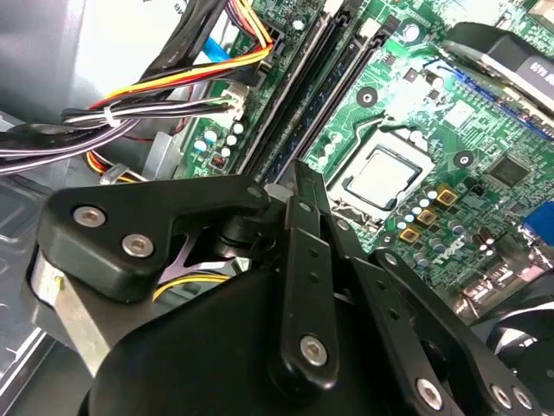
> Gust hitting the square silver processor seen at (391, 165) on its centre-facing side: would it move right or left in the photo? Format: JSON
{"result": "right"}
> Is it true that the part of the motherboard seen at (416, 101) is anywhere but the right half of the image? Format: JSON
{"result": "no"}
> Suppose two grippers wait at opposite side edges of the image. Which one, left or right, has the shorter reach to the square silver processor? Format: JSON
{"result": "right"}
